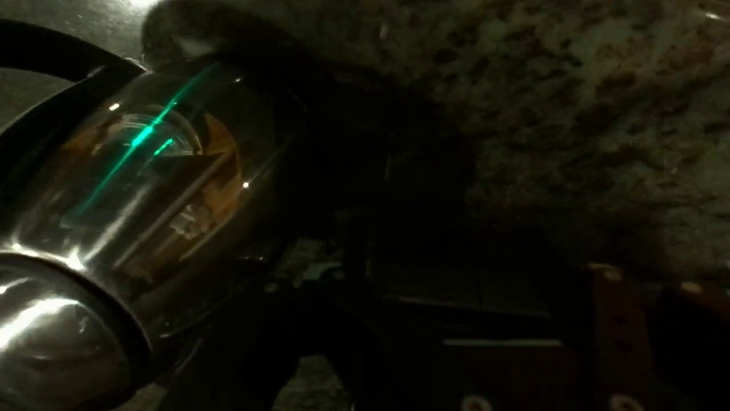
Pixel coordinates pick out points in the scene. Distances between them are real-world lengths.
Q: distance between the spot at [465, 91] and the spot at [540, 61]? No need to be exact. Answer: About 54mm.
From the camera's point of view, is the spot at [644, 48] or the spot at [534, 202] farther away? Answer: The spot at [534, 202].
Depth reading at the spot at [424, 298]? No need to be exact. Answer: About 321mm.
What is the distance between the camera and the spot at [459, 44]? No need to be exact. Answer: About 293mm.
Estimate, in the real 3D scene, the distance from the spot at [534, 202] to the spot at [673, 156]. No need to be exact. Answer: About 104mm.
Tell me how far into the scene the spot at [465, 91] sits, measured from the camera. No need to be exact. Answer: About 308mm.
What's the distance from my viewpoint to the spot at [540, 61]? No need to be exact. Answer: About 293mm.
